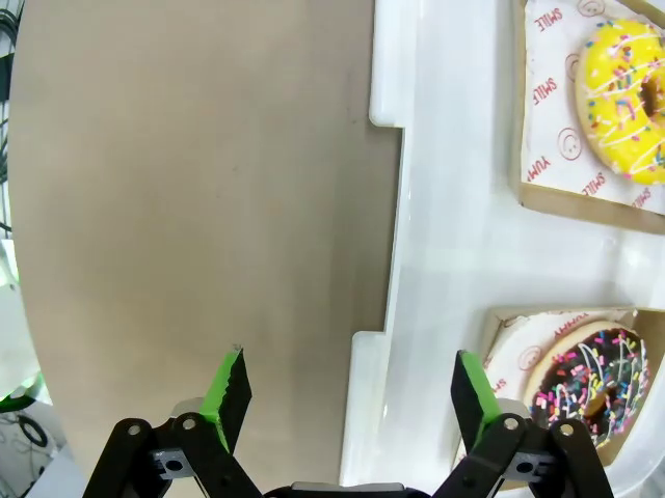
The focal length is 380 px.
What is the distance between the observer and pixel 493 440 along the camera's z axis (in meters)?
0.08

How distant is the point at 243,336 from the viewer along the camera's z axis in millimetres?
210

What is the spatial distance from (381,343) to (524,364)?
0.10 meters

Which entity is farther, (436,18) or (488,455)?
(436,18)

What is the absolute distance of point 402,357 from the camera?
19.9cm

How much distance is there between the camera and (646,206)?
0.575 feet

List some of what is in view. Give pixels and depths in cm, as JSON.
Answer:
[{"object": "sprinkled donut", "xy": [597, 379], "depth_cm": 16.8}]

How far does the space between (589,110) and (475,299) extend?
11.8 cm

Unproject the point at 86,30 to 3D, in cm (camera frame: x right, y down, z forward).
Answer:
(-14.9, -13.7, 16.1)

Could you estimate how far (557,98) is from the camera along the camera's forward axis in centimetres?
16.2

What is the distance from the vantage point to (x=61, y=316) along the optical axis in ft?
0.69

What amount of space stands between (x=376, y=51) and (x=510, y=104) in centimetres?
7.3

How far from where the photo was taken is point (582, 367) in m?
0.17

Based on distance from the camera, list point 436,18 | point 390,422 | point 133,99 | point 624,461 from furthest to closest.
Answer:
1. point 624,461
2. point 390,422
3. point 133,99
4. point 436,18

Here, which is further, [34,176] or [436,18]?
[34,176]

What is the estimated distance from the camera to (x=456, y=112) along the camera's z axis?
166 millimetres

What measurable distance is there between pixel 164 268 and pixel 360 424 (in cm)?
14.1

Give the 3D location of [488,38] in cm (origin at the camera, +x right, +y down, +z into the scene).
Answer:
(7.7, -11.0, 15.5)
